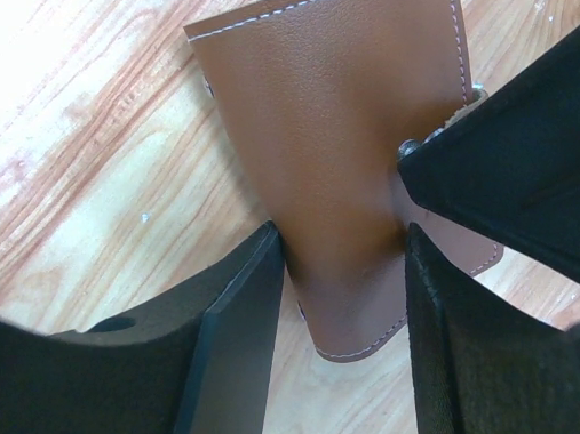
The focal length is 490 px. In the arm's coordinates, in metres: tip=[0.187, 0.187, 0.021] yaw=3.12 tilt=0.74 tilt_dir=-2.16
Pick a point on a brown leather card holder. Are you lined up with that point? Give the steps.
Brown leather card holder: at (335, 61)
Where the gripper would land if lowered straight down: (341, 234)
Error right in the picture ≈ -0.007 m
Error up in the picture ≈ 0.053 m
Picture right, in the arm's axes = (cos(yaw), sin(yaw)) = (cos(3.12), sin(3.12)) = (-1.000, 0.022)
Picture up, in the arm's axes = (-sin(yaw), cos(yaw)) = (-0.022, -1.000)
Move = error right × picture right + error up × picture up = -0.007 × (-1.000, 0.022) + 0.053 × (-0.022, -1.000) = (0.006, -0.053) m
New position = tip + move = (0.187, 0.187) + (0.006, -0.053) = (0.193, 0.134) m
Length of the move = √(0.006² + (-0.053)²) = 0.053 m
Lined up (within 0.02 m)? 0.053 ≥ 0.02, so no
